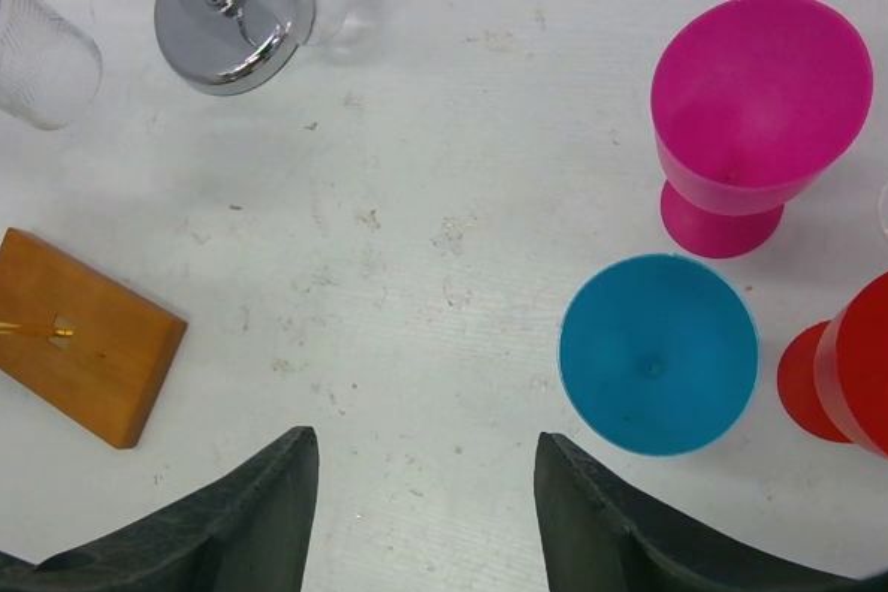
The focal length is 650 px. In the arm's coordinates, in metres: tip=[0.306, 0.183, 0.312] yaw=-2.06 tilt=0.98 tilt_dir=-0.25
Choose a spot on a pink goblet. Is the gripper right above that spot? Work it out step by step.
Pink goblet: at (764, 68)
Spot straight below the gripper: (579, 411)
Offset right in the picture: about 0.096 m
Offset up in the picture: about 0.147 m
Picture right, in the arm's axes = (cos(yaw), sin(yaw)) = (cos(-2.06), sin(-2.06)) = (-0.470, -0.883)
Picture up, in the arm's axes = (-sin(yaw), cos(yaw)) = (0.883, -0.470)
Move = offset right * picture right + offset up * picture up = 0.096 * (-0.470, -0.883) + 0.147 * (0.883, -0.470) = (0.085, -0.154) m
Goal = tip + move = (0.306, 0.183) + (0.085, -0.154) = (0.391, 0.029) m
Length of the move = sqrt(0.085^2 + (-0.154)^2) = 0.176 m
Lined up (within 0.02 m)? 0.176 >= 0.02, so no
